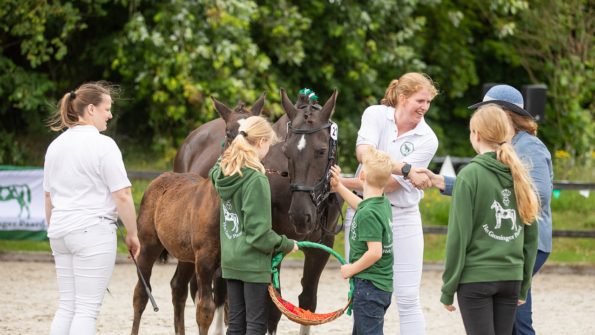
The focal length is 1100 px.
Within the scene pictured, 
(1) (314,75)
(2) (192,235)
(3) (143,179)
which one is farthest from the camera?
(1) (314,75)

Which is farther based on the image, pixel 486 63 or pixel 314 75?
pixel 486 63

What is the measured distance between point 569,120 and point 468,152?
4.29 m

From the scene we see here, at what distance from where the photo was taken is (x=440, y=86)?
3111cm

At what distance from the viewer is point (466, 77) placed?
3081 centimetres

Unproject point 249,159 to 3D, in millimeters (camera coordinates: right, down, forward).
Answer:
(-274, -44, 6297)

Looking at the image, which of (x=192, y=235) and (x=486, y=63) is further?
(x=486, y=63)

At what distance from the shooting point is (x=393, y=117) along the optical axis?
7.52m

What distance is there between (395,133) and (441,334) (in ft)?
13.7

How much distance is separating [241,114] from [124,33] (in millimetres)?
12277

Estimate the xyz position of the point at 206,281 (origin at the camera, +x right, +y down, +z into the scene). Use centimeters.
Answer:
(-61, 77, 736)

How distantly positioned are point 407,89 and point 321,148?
725mm

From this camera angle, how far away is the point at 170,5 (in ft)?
64.1

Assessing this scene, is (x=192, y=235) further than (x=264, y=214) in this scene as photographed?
Yes

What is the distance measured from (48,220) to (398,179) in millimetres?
2276

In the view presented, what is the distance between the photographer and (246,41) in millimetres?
20469

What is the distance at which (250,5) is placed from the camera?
63.4 ft

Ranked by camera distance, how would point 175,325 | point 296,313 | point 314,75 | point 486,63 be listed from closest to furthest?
point 296,313 → point 175,325 → point 314,75 → point 486,63

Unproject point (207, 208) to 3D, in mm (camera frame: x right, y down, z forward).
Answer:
(-613, 277, 7465)

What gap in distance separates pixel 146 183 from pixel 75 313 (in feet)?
50.0

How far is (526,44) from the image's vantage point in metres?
33.1

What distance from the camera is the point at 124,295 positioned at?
1393cm

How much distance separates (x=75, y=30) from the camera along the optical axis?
22250 mm
